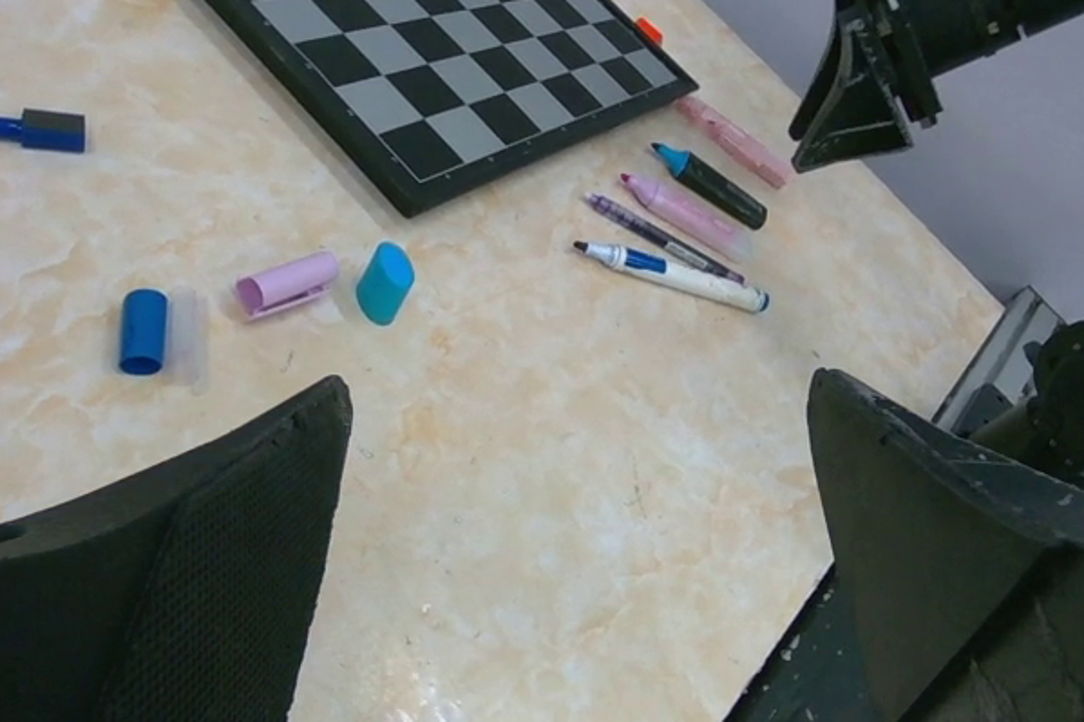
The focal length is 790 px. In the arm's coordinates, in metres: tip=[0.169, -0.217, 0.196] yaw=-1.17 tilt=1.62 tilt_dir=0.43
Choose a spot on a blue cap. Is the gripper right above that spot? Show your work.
Blue cap: pixel (388, 277)
Where the gripper would land: (338, 671)
Offset right in the image ≈ -0.020 m, after correcting for the viewing angle (in raw pixels, the point is right of the landing spot)
Offset up in the image ≈ 0.153 m
Image right, in the arm's axes = (cos(yaw), sin(yaw)) = (cos(-1.17), sin(-1.17)) = (0.390, -0.921)
Image up, in the arm's axes = (-sin(yaw), cos(yaw)) = (0.921, 0.390)
Move = offset right · image right + offset up · image up = -0.020 · (0.390, -0.921) + 0.153 · (0.921, 0.390) = (0.133, 0.078) m
Goal = tip + move = (0.169, -0.217) + (0.133, 0.078) = (0.302, -0.139) m
Length of the move = √(0.133² + 0.078²) = 0.154 m
Lined up (within 0.02 m)? 0.154 ≥ 0.02, so no
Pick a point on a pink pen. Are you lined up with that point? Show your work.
Pink pen: pixel (675, 207)
Where the gripper would land: (338, 671)
Offset right in the image ≈ 0.153 m
Offset up in the image ≈ 0.310 m
Image right, in the arm's axes = (cos(yaw), sin(yaw)) = (cos(-1.17), sin(-1.17)) = (0.390, -0.921)
Image up, in the arm's axes = (-sin(yaw), cos(yaw)) = (0.921, 0.390)
Move = offset right · image right + offset up · image up = 0.153 · (0.390, -0.921) + 0.310 · (0.921, 0.390) = (0.345, -0.020) m
Goal = tip + move = (0.169, -0.217) + (0.345, -0.020) = (0.514, -0.237) m
Length of the move = √(0.345² + (-0.020)²) = 0.346 m
Lined up (within 0.02 m)? 0.346 ≥ 0.02, so no
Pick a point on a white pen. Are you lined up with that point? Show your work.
White pen: pixel (621, 259)
Where the gripper would land: (338, 671)
Offset right in the image ≈ 0.111 m
Offset up in the image ≈ 0.241 m
Image right, in the arm's axes = (cos(yaw), sin(yaw)) = (cos(-1.17), sin(-1.17)) = (0.390, -0.921)
Image up, in the arm's axes = (-sin(yaw), cos(yaw)) = (0.921, 0.390)
Move = offset right · image right + offset up · image up = 0.111 · (0.390, -0.921) + 0.241 · (0.921, 0.390) = (0.265, -0.008) m
Goal = tip + move = (0.169, -0.217) + (0.265, -0.008) = (0.434, -0.225) m
Length of the move = √(0.265² + (-0.008)²) = 0.265 m
Lined up (within 0.02 m)? 0.265 ≥ 0.02, so no
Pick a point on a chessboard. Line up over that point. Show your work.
Chessboard: pixel (440, 38)
Where the gripper would land: (338, 671)
Offset right in the image ≈ -0.024 m, after correcting for the viewing angle (in raw pixels, the point is right of the landing spot)
Offset up in the image ≈ 0.360 m
Image right, in the arm's axes = (cos(yaw), sin(yaw)) = (cos(-1.17), sin(-1.17)) = (0.390, -0.921)
Image up, in the arm's axes = (-sin(yaw), cos(yaw)) = (0.921, 0.390)
Move = offset right · image right + offset up · image up = -0.024 · (0.390, -0.921) + 0.360 · (0.921, 0.390) = (0.322, 0.163) m
Goal = tip + move = (0.169, -0.217) + (0.322, 0.163) = (0.491, -0.054) m
Length of the move = √(0.322² + 0.163²) = 0.361 m
Lined up to begin with (within 0.02 m)? 0.361 ≥ 0.02, so no
